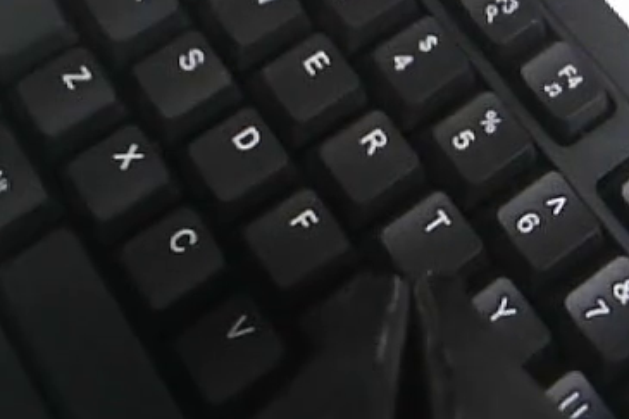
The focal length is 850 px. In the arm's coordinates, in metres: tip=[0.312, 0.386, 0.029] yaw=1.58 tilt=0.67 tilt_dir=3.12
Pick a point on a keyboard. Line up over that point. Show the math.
Keyboard: pixel (230, 49)
Spot straight below the gripper: (401, 389)
Gap right in the picture: about -0.032 m
Gap up in the picture: about 0.060 m
Picture right, in the arm's axes = (cos(yaw), sin(yaw)) = (cos(1.58), sin(1.58)) = (-0.009, 1.000)
Picture up, in the arm's axes = (-sin(yaw), cos(yaw)) = (-1.000, -0.009)
Move = gap right * picture right + gap up * picture up = -0.032 * (-0.009, 1.000) + 0.060 * (-1.000, -0.009) = (-0.060, -0.033) m
New position = tip + move = (0.312, 0.386) + (-0.060, -0.033) = (0.252, 0.353) m
Distance to move = sqrt((-0.060)^2 + (-0.033)^2) = 0.068 m
Lined up already (within 0.02 m)? 0.068 >= 0.02, so no
